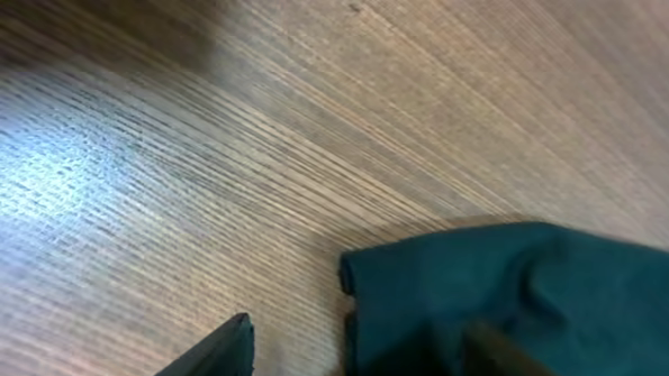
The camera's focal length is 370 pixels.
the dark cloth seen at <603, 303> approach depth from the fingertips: 8.4 centimeters.
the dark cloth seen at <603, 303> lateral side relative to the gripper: Right.
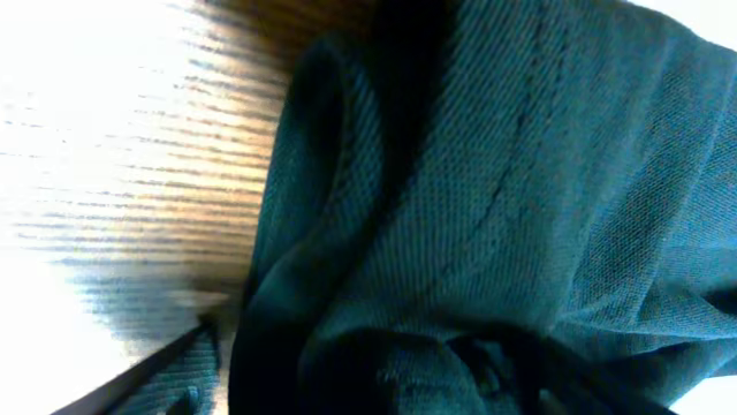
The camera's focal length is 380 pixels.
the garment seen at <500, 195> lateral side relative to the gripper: Right.
